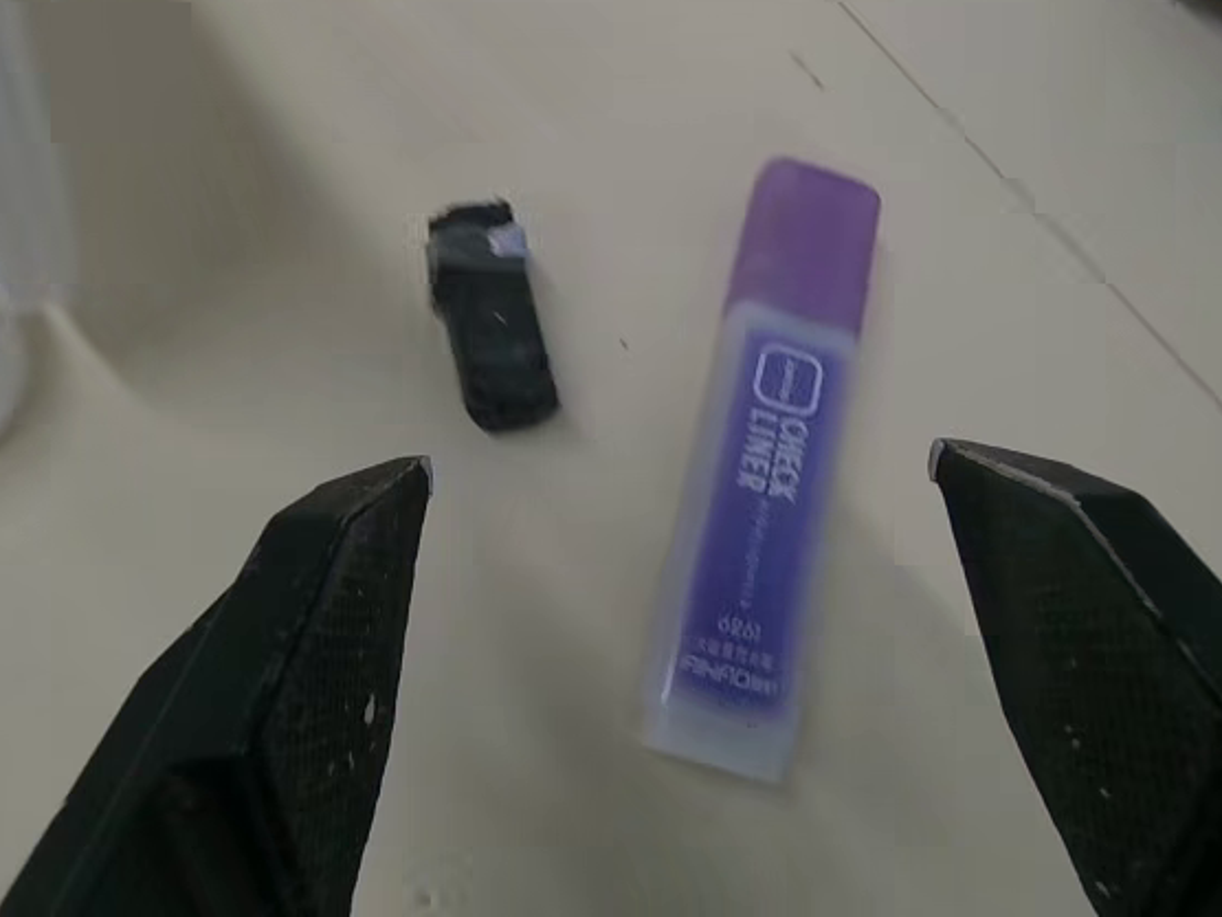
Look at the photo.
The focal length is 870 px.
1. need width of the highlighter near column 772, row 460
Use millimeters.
25 mm
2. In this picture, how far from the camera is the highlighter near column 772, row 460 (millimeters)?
154 mm
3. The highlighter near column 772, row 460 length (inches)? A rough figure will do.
5 in
